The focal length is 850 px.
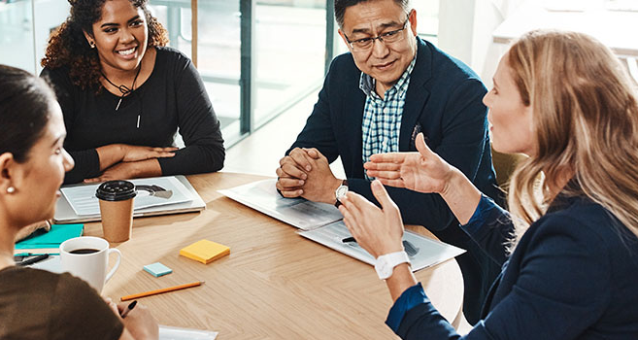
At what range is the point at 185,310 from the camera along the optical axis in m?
1.66

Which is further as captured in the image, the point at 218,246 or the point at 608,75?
the point at 218,246

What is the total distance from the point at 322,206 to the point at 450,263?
441 mm

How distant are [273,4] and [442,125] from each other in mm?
2843

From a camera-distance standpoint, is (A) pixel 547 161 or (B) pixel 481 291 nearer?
(A) pixel 547 161

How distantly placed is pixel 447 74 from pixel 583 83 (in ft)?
3.39

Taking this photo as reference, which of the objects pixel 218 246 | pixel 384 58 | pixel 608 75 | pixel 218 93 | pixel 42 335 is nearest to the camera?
pixel 42 335

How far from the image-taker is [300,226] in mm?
2096

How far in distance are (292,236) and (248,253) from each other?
15 centimetres

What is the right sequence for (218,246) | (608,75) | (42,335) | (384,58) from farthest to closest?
(384,58) > (218,246) > (608,75) > (42,335)

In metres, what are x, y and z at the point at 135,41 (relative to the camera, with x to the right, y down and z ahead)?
(-0.59, -0.42, 2.71)

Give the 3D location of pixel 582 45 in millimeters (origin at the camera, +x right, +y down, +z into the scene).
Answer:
(456, -217, 1496)

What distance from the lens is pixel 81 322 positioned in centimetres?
110

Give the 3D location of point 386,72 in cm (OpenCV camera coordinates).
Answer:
(20, -29, 252)

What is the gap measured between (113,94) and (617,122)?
5.67ft

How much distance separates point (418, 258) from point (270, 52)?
11.4ft

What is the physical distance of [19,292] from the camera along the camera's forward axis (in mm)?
1083

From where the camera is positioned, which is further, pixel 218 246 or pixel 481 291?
pixel 481 291

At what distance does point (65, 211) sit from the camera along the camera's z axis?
212cm

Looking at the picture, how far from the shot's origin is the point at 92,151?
2.46 meters

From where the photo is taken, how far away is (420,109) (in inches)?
97.9

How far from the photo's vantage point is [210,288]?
1762 mm

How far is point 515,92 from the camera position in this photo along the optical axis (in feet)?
5.19
